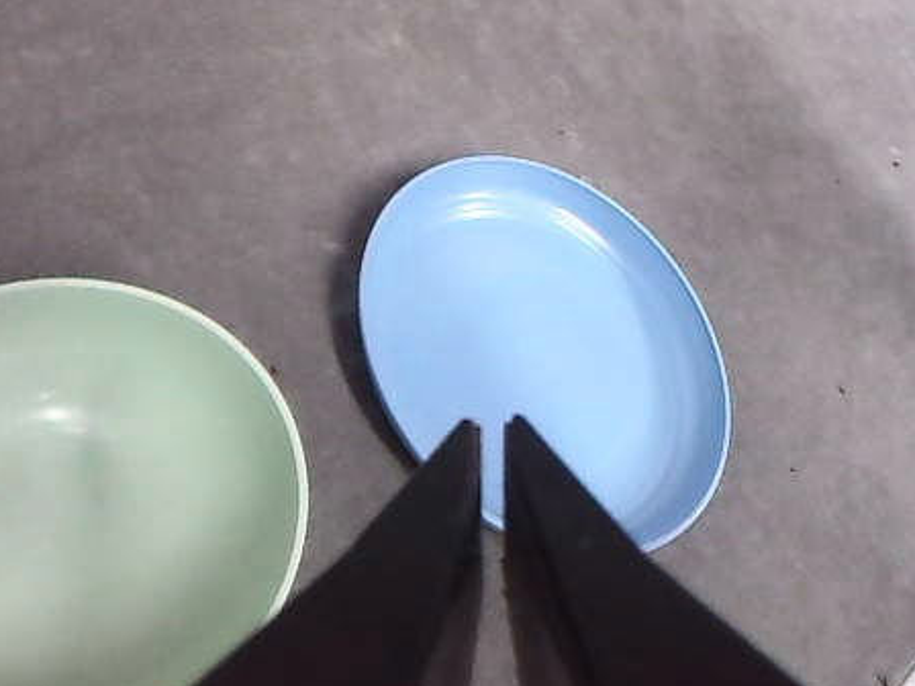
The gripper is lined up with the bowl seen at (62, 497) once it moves 15 centimeters left and 12 centimeters down.
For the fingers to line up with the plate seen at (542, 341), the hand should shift 2 centimeters right.
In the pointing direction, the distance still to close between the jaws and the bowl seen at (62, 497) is 16 centimeters.
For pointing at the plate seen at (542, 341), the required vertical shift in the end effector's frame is down.
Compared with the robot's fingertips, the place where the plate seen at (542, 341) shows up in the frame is higher.
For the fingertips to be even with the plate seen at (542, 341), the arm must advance 30 centimeters.
